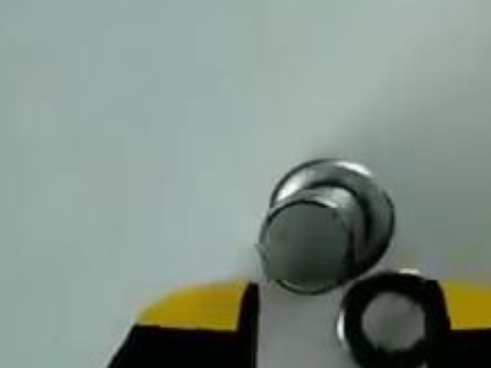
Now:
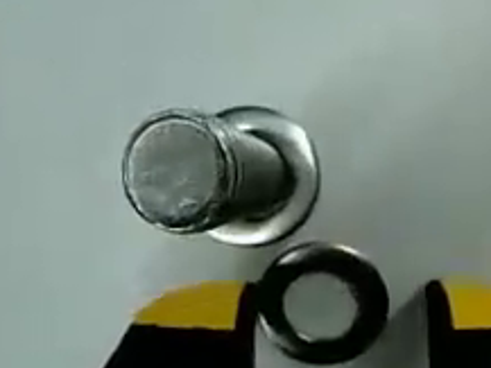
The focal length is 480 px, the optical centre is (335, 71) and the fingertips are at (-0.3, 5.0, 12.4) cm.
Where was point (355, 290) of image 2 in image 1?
[412, 305]
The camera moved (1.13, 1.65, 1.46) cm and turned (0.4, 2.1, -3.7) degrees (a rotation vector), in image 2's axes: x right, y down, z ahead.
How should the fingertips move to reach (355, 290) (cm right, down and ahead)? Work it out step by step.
In image 1: (412, 305)
Lens distortion: too large to triangulate
Estimated depth ~ 12.3 cm
Right of the camera ~ 0.5 cm
Down from the camera ~ 6.1 cm
Offset = (right, down, depth) - fingertips = (0.5, 6.1, 12.3) - (-0.3, 5.0, 12.4) = (0.8, 1.1, -0.1) cm
If I closed now, would that point be between the fingertips? maybe
